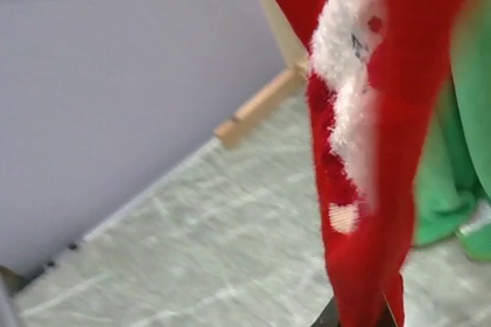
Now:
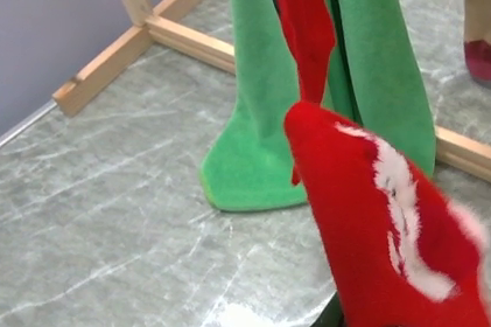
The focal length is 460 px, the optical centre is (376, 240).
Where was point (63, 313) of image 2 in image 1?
[191, 325]
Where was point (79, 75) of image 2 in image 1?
[237, 113]
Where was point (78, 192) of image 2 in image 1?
[221, 217]
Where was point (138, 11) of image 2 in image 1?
[291, 54]
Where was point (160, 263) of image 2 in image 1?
[273, 291]
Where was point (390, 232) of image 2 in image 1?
moved
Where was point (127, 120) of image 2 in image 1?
[270, 155]
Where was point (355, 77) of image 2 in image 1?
[469, 123]
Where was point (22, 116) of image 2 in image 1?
[195, 148]
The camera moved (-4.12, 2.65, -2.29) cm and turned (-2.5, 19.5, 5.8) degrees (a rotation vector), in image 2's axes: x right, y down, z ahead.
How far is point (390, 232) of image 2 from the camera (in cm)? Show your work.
Match in image 1: it moved, so can't triangulate
Depth ≈ 11.9 cm
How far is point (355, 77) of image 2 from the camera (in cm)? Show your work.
Match in image 1: (469, 123)
Lens distortion: small
With the camera's turn undone = (469, 123) rotated by (2.5, -19.5, -5.8) degrees = (298, 101)
Shift in x = 298 − 355 = -57 px
Pixels from centre = 298 − 376 = -78 px
Depth = (focal length × move right − pixels from centre × move ahead) / shift = (460 × (-4.12) − (-78) × (-2.29)) / (-57) = (-1895.2 − 178.62) / (-57) = -2073.82 / (-57) = 36.4 cm
